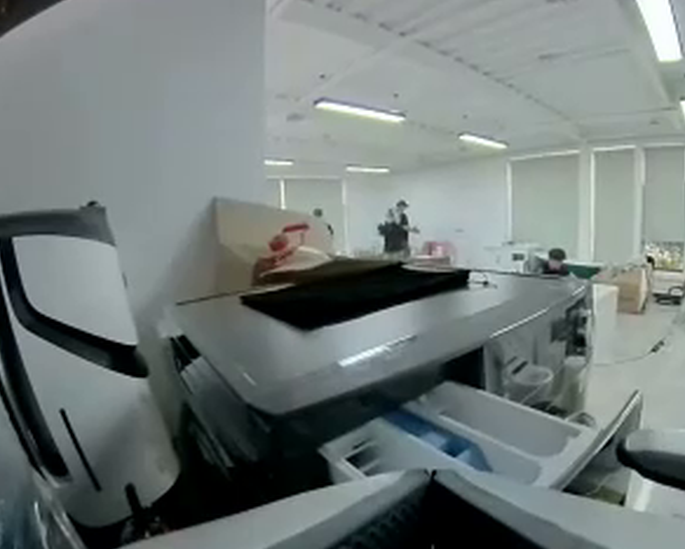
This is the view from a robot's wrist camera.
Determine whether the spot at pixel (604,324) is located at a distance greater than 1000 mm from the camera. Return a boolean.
true

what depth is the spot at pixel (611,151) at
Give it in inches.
152.8 in

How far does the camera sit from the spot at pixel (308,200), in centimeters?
603.4 cm

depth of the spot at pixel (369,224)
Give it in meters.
5.782 m

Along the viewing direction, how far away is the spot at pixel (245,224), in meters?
1.563 m

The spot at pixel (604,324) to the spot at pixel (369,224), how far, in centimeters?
384.5 cm

